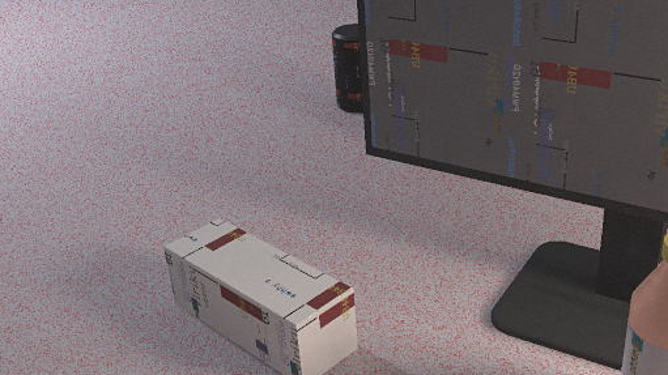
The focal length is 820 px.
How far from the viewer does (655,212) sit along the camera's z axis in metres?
0.727

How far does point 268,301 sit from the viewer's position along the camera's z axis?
741 mm

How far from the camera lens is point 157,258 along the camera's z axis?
0.949 metres

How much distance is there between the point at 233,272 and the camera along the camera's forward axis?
0.785m

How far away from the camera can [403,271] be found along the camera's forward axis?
0.890 meters

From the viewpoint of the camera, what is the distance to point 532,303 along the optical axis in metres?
0.807

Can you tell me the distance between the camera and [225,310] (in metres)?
0.792

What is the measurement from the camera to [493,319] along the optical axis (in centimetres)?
79.3
